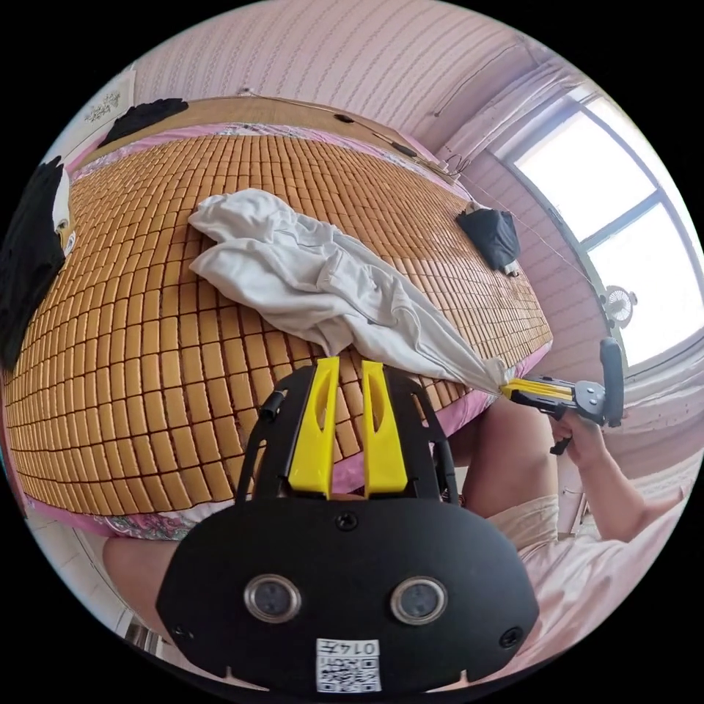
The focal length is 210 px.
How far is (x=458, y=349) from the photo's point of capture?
0.285 meters

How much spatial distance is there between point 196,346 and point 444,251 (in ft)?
1.690

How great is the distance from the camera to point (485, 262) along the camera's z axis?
0.538m

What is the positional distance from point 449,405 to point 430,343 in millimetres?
98

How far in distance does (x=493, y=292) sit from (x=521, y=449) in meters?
0.414

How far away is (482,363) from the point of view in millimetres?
288

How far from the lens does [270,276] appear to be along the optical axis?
0.640 feet

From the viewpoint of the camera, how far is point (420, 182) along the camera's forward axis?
567 millimetres

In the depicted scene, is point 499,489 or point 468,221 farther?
point 468,221

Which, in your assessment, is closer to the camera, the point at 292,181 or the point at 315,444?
the point at 315,444

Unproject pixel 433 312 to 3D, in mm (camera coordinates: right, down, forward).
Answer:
(118, -69, 293)

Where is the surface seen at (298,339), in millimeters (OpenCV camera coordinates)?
(-61, -22, 219)

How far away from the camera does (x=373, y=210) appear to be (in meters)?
0.369

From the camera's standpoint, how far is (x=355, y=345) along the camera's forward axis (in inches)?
9.28

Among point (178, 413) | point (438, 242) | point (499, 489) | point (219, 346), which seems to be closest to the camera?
point (178, 413)

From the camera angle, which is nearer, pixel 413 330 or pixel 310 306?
pixel 310 306

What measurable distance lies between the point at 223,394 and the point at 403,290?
26.7cm

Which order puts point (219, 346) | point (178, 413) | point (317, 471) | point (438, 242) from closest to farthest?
point (317, 471) → point (178, 413) → point (219, 346) → point (438, 242)

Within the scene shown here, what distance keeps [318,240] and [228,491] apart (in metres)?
0.301

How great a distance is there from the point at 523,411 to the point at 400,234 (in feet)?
1.446

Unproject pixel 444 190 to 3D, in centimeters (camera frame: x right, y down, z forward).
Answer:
(38.5, -72.6, 66.2)

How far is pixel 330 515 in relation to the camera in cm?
4.7

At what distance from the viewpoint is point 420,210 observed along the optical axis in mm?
467
